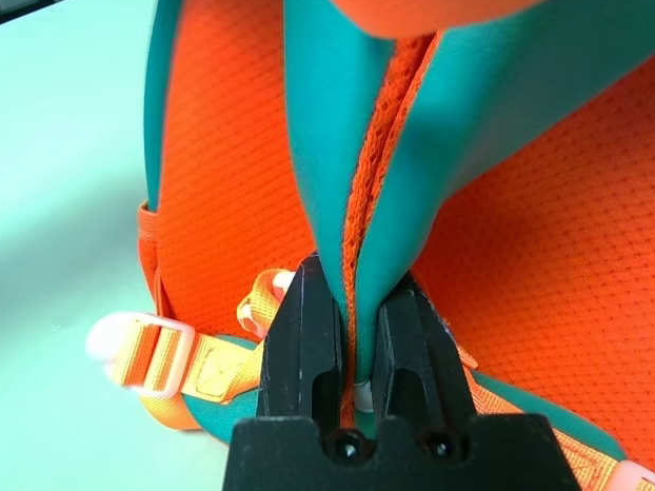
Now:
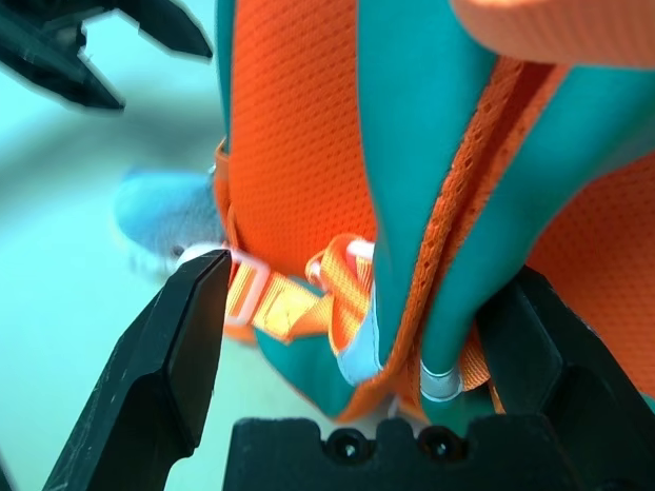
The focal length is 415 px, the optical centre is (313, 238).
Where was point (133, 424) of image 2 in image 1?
on the gripper
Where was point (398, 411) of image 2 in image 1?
hidden
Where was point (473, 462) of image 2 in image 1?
on the gripper
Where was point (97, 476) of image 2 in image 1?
on the gripper
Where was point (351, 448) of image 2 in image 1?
on the gripper
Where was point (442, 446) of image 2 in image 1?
on the gripper
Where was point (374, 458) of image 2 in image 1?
on the gripper
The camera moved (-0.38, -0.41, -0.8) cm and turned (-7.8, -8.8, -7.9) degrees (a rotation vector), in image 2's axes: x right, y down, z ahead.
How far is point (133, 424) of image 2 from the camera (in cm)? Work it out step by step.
Match in image 1: it moves with the camera, so can't triangulate
Depth by eye ≈ 7.4 cm
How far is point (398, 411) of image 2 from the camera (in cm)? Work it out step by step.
Match in image 1: hidden, so can't triangulate
Depth by eye ≈ 21.7 cm
